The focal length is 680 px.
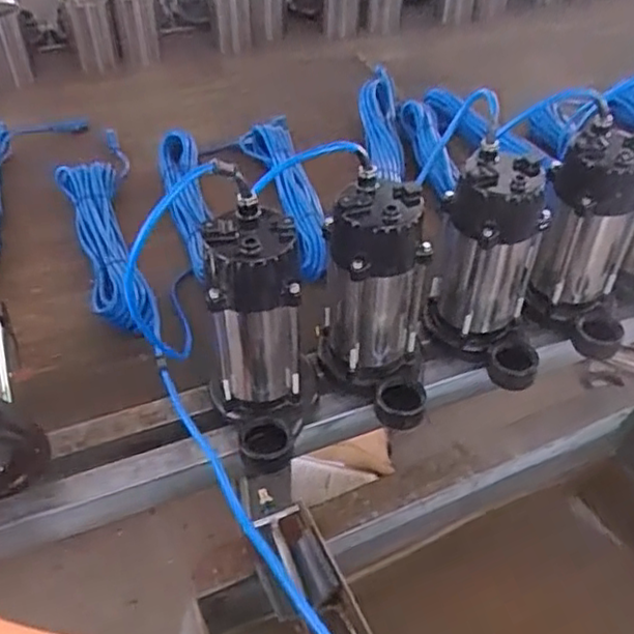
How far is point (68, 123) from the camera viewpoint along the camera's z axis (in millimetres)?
1142

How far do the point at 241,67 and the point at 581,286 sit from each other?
823mm

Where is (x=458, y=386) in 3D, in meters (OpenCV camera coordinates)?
(0.168, 0.083, 0.806)

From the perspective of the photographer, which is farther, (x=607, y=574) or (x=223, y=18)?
(x=223, y=18)

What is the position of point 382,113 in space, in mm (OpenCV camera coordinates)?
(112, -346, 1151)

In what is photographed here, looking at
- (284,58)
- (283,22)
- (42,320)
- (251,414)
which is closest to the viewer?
(251,414)

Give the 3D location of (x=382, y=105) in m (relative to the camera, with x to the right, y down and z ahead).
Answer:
(0.112, -0.361, 1.152)

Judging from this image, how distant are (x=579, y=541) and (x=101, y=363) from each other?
0.606 meters

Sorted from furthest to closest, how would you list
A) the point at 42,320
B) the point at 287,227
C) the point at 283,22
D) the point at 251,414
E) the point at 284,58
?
the point at 283,22
the point at 284,58
the point at 42,320
the point at 251,414
the point at 287,227

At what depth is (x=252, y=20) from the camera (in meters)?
1.454

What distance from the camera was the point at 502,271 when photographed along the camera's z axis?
748mm

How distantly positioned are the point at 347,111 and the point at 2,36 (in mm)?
672

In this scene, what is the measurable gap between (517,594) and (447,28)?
113.5 cm

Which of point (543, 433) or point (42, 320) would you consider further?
point (42, 320)

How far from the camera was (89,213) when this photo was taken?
96.1 cm

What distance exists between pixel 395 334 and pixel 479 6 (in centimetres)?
105.1

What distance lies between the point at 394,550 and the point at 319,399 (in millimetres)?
185

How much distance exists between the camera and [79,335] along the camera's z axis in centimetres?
87.0

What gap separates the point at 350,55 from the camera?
135.5 centimetres

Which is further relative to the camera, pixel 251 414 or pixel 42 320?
pixel 42 320

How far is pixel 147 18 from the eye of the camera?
1.392m

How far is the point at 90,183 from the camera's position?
39.86 inches

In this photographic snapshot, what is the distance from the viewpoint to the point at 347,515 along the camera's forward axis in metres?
0.686
